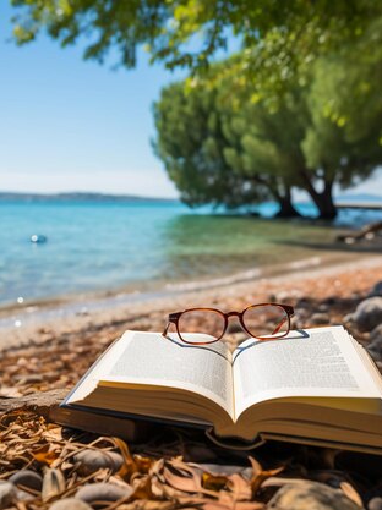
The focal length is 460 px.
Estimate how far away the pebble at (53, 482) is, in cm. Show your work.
Opposite edges: (48, 467), (48, 499)
Physical span ~ 2.5 cm
Span in pixels = 499 - 467 = 32 px
Depth = focal length * physical span / span in pixels = 460 * 2.5 / 32 = 35.9 cm
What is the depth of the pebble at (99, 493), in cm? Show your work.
Opposite edges: (74, 496), (132, 491)
Physical span ~ 4.4 cm
Span in pixels = sqrt((132 - 74)**2 + (496 - 491)**2) = 58 px
Depth = focal length * physical span / span in pixels = 460 * 4.4 / 58 = 34.9 cm
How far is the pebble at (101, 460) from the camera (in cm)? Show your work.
Opposite edges: (73, 464), (123, 457)
Physical span ~ 4.3 cm
Span in pixels = sqrt((123 - 73)**2 + (464 - 457)**2) = 50 px
Depth = focal length * physical span / span in pixels = 460 * 4.3 / 50 = 39.6 cm
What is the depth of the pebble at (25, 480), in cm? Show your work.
Opposite edges: (8, 478), (42, 487)
Physical span ~ 2.8 cm
Span in pixels = sqrt((42 - 8)**2 + (487 - 478)**2) = 35 px
Depth = focal length * physical span / span in pixels = 460 * 2.8 / 35 = 36.8 cm
